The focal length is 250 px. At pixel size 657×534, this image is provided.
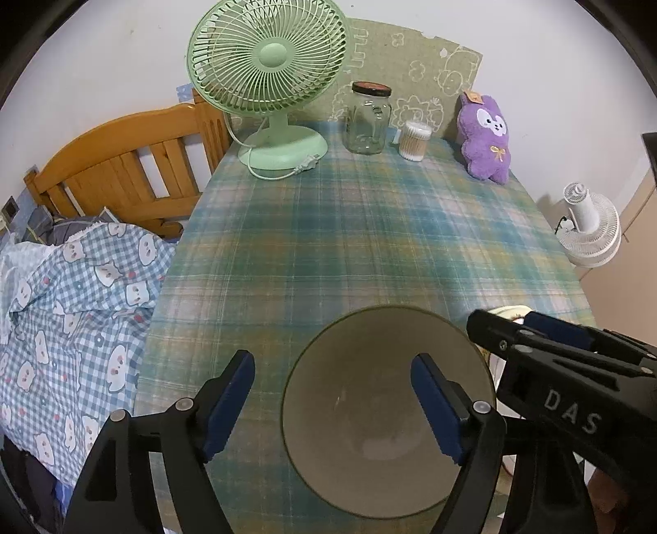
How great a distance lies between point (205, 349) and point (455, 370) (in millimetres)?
225

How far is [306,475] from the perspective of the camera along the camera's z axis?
0.10 m

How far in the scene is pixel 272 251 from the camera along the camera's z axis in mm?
299

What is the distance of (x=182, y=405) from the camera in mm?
64

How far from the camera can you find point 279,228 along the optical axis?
0.32 meters

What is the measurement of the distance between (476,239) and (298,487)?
0.40m

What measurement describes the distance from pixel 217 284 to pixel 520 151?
821 mm

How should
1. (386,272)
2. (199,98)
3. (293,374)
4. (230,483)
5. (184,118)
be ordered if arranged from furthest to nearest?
(184,118) > (199,98) > (386,272) > (230,483) > (293,374)

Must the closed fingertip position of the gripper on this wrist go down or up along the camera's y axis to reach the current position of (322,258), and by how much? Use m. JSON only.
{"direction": "up", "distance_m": 0.068}

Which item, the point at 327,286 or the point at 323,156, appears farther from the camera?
the point at 323,156

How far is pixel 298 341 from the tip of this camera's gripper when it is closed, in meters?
0.12

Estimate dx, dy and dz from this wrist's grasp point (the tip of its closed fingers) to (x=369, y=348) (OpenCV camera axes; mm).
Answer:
(22, 1, 10)

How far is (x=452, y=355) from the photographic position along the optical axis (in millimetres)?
142

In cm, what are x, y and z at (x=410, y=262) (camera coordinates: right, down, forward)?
(9.8, -3.0, 30.4)

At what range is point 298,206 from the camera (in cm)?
34.6

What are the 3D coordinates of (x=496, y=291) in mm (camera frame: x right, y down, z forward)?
(225, 6, 291)

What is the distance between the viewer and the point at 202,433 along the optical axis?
0.06 meters

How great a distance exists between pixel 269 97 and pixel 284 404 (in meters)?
0.35

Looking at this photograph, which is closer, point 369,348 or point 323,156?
point 369,348

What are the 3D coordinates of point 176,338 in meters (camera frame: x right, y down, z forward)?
(-0.166, 0.055, 0.231)

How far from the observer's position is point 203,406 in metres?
0.07

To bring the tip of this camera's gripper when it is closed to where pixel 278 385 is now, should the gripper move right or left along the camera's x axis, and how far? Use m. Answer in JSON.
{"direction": "left", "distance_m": 0.049}

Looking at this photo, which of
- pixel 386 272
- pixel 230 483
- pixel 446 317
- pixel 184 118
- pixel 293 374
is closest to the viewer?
pixel 293 374

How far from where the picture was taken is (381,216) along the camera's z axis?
345mm

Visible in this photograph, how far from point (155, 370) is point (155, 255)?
0.51m

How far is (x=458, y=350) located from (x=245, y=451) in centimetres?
19.5
